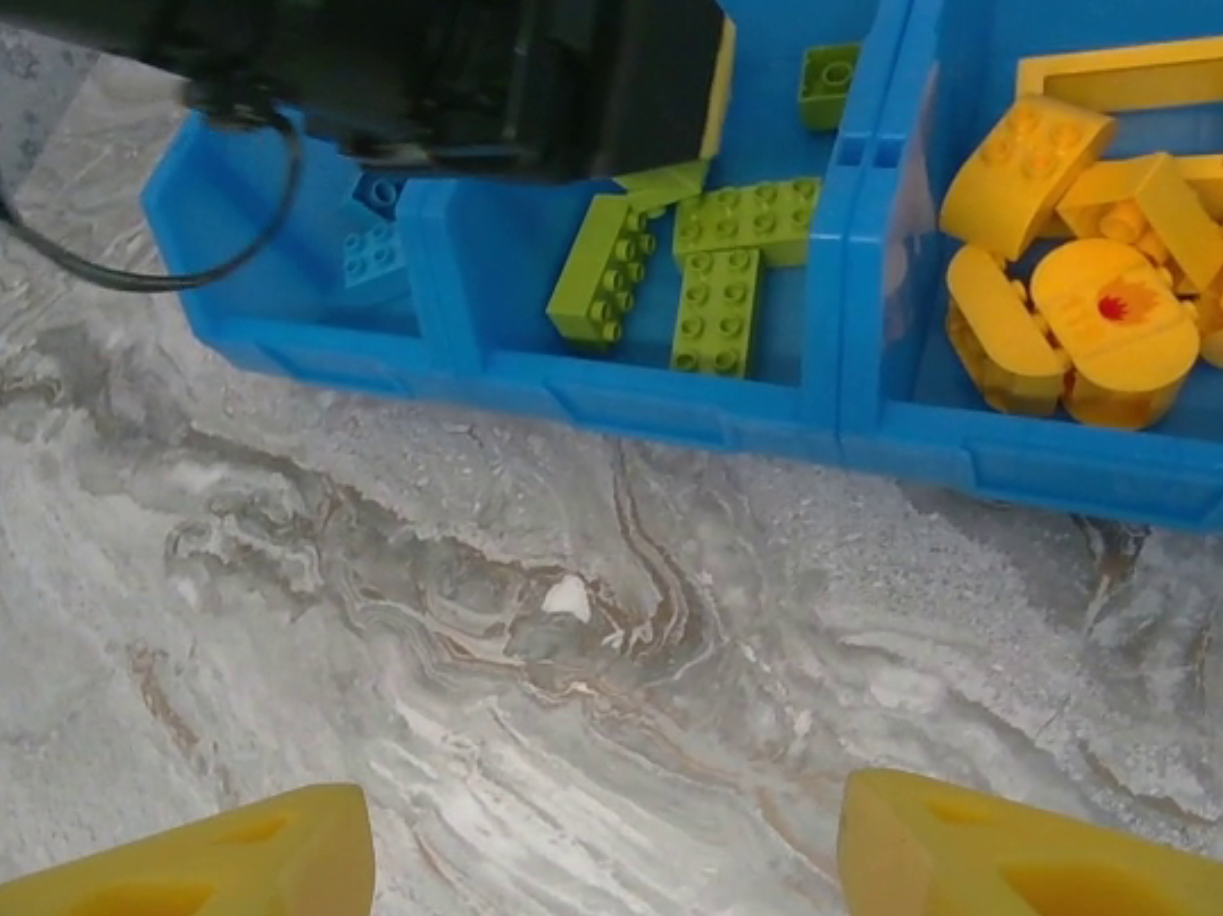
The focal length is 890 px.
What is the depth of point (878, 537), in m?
0.329
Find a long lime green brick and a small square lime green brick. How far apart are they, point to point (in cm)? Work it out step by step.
Long lime green brick: at (594, 298), depth ≈ 37.8 cm
Small square lime green brick: at (719, 282), depth ≈ 37.1 cm
Gap in the image plane ≈ 5.3 cm
Depth gap = 37.8 - 37.1 = 0.7 cm
Straight-line distance = sqrt(gap in the image plane^2 + depth gap^2) = sqrt(5.3^2 + 0.7^2) = 5.3 cm
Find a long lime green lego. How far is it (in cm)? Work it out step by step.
Pixel: (664, 187)
Opposite edges: (629, 196), (705, 180)
Span in the image = sqrt((705 - 629)^2 + (196 - 180)^2) = 78 px
Actual span ≈ 3.3 cm
Distance = focal length * actual span / span in the image = 890 * 3.3 / 78 = 37.7 cm
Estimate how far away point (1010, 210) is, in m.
0.307
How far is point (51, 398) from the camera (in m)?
0.529
